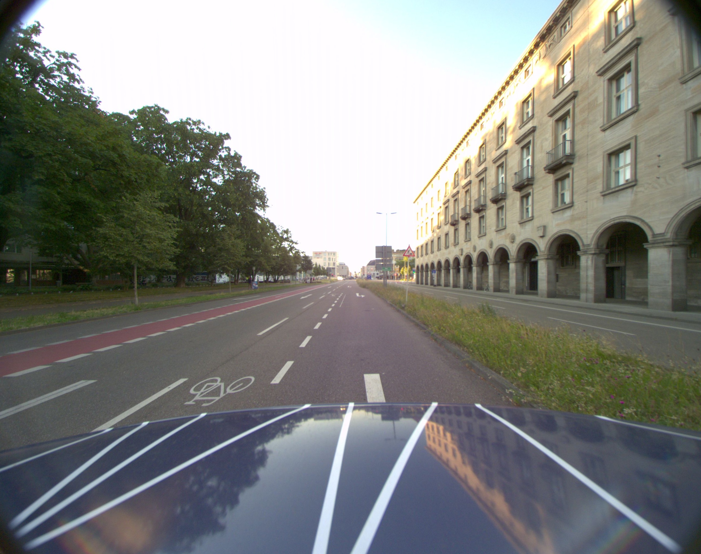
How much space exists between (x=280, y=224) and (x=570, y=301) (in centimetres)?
5845

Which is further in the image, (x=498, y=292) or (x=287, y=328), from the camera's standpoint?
(x=498, y=292)

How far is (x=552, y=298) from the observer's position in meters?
18.7

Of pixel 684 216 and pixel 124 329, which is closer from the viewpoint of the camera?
pixel 124 329

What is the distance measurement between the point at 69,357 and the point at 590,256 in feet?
77.3

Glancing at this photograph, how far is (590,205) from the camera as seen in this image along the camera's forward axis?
50.1 feet

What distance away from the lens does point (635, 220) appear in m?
12.8

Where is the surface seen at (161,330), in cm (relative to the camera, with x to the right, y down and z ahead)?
(-655, 174, 844)

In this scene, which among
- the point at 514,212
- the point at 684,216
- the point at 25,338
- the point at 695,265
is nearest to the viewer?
the point at 25,338

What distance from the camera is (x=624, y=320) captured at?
1042 centimetres

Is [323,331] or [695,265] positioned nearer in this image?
[323,331]

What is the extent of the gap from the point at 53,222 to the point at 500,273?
123 ft

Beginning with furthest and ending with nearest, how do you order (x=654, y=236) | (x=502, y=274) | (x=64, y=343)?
(x=502, y=274) → (x=654, y=236) → (x=64, y=343)

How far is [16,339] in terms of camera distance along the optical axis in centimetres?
768

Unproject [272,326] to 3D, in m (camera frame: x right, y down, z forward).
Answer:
(-2.86, 1.67, 8.90)

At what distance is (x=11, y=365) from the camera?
516 centimetres

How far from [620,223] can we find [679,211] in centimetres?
244

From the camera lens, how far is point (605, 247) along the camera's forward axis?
58.3 ft

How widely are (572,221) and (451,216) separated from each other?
66.1 ft

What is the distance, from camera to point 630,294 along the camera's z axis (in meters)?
16.1

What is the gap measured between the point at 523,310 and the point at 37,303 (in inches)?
1063

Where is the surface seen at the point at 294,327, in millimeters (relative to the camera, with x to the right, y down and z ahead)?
(-1977, 1635, 8466)

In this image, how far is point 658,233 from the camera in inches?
467
